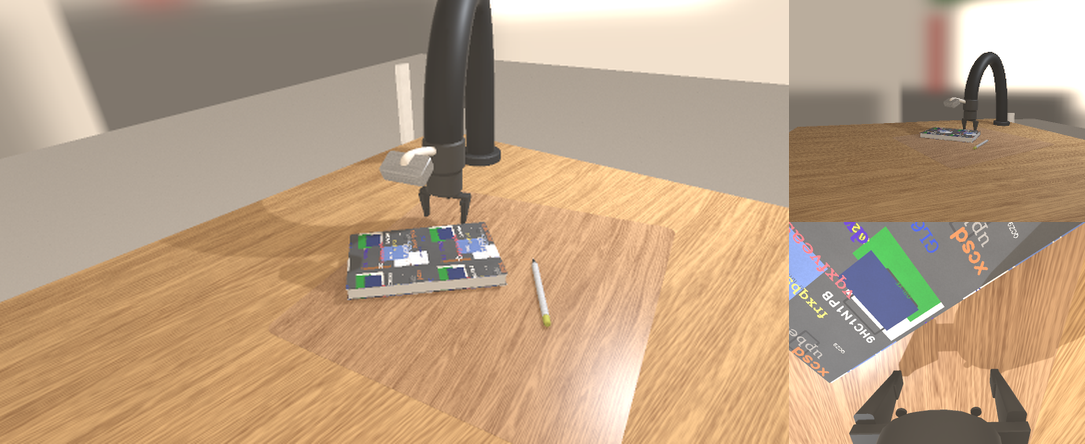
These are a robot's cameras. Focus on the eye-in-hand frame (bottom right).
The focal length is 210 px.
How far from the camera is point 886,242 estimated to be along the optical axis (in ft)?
0.34

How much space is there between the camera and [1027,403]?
0.17 meters

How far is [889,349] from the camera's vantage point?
151 mm

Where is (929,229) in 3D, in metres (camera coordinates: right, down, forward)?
(-0.003, -0.048, 0.098)

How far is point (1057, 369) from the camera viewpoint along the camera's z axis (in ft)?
0.49

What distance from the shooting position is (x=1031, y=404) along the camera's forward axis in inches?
6.52

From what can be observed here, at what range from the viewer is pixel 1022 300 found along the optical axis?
12.7cm

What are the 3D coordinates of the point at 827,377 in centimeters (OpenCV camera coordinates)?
(-6.9, 2.8, 14.3)

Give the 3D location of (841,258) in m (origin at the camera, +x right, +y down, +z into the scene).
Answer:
(-0.046, -0.036, 0.108)

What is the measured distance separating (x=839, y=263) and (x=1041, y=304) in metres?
0.12

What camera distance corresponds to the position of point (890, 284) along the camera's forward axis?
0.11m

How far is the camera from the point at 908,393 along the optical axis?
0.553 ft

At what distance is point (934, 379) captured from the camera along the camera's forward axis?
6.33 inches
